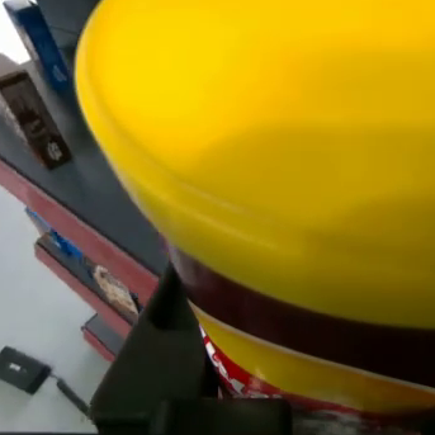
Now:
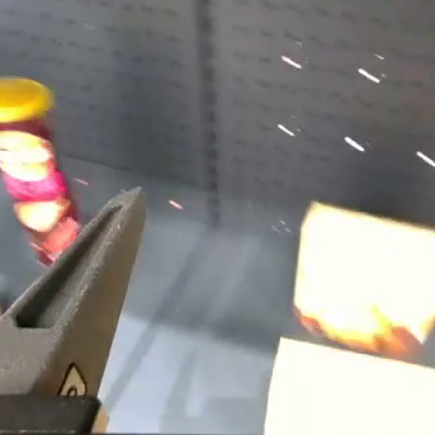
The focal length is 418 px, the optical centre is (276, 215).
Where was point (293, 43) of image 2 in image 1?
out of view
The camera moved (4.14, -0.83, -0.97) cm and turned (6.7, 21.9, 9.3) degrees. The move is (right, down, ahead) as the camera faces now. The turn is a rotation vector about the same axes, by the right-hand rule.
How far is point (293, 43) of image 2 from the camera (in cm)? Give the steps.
Match in image 1: out of view, so can't triangulate
Estimated depth ≈ 44.6 cm
